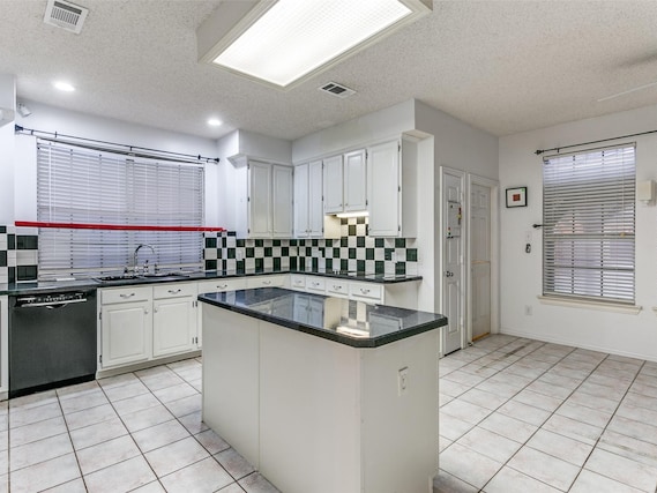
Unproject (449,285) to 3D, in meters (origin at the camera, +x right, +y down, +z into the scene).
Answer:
(1.40, 0.45, 4.20)

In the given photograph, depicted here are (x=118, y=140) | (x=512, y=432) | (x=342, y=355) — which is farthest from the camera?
(x=118, y=140)

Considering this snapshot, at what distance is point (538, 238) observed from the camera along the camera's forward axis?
475 cm

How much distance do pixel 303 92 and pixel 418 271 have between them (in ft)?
7.35

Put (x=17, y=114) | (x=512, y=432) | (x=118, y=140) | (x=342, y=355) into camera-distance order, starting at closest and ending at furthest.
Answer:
(x=342, y=355) → (x=512, y=432) → (x=17, y=114) → (x=118, y=140)

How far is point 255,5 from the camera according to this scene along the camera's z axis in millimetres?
1698

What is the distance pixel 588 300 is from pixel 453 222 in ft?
6.25

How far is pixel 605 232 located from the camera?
4.25 meters

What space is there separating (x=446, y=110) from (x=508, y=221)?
77.0 inches

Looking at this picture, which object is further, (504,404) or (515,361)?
(515,361)

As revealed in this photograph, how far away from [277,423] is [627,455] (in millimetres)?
2117

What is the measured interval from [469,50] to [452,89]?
72cm

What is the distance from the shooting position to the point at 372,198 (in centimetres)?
412

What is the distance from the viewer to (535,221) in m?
4.78

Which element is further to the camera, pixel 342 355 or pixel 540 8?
pixel 540 8

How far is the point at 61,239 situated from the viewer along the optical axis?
12.5ft

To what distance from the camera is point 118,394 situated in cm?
309

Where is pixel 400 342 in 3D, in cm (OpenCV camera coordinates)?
(33, 44, 167)

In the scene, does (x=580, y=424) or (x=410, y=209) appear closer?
(x=580, y=424)

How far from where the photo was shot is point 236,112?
3997 millimetres

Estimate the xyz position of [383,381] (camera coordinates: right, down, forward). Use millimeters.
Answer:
(243, 594, 1593)

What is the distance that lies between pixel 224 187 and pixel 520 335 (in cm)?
450

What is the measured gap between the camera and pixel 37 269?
3596 mm
